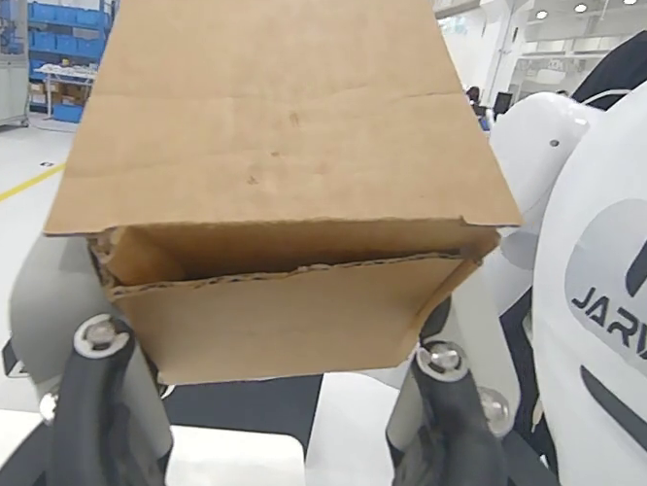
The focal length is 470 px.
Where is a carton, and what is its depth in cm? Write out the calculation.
Position in the image: (273, 134)
Edges: (57, 192), (504, 177)
Apparent span = sqrt((504 - 57)^2 + (192 - 177)^2) = 447 px
Physical span: about 8.7 cm
Distance from the camera = focal length * physical span / apparent span = 470 * 8.7 / 447 = 9.1 cm
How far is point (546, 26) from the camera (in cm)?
765.9
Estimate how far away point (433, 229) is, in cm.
8.8
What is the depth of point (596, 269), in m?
0.21
